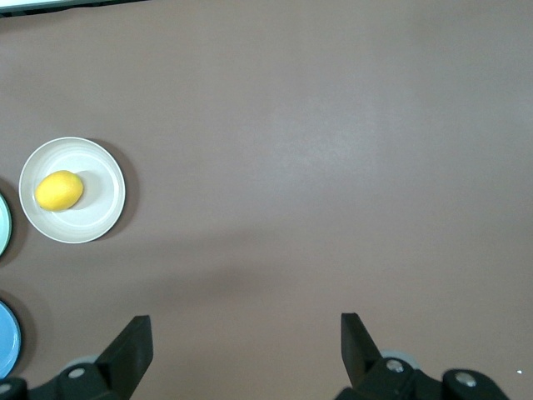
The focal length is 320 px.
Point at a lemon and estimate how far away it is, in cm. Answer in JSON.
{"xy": [58, 192], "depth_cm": 55.8}
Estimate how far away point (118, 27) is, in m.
0.602
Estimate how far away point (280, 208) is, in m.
0.618
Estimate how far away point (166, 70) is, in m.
0.606
